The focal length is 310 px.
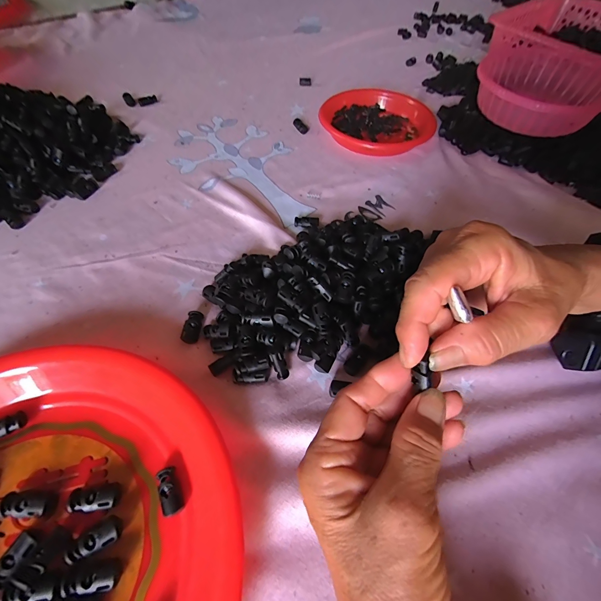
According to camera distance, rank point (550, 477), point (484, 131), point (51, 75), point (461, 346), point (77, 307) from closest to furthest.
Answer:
point (461, 346) < point (550, 477) < point (77, 307) < point (484, 131) < point (51, 75)

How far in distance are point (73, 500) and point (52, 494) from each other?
1.8 centimetres

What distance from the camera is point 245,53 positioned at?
1.901 ft

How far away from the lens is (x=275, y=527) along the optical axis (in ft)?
0.661

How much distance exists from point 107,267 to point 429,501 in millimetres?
325

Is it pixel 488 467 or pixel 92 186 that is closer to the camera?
pixel 488 467

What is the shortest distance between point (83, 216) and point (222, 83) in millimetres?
343

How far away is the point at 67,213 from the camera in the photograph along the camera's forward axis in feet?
1.143

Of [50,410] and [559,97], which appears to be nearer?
[50,410]

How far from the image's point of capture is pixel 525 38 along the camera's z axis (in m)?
0.463

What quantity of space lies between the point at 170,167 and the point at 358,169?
24.1 centimetres

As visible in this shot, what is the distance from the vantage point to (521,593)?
188mm

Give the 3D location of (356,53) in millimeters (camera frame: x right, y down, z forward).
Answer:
(109, -482, 612)

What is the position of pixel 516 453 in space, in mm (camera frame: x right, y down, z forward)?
(157, 111, 228)

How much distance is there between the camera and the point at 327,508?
0.150m

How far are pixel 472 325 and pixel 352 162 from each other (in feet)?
1.052

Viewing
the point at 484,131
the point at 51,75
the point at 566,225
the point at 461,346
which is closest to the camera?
the point at 461,346

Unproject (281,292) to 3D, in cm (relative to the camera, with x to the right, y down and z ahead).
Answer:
(-1.6, -0.7, 26.1)

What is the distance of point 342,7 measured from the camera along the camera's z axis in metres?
0.761

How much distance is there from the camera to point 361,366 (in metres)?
0.260

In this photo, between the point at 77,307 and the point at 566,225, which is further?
the point at 566,225

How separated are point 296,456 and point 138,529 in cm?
10.7

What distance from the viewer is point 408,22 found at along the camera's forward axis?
68.7 centimetres
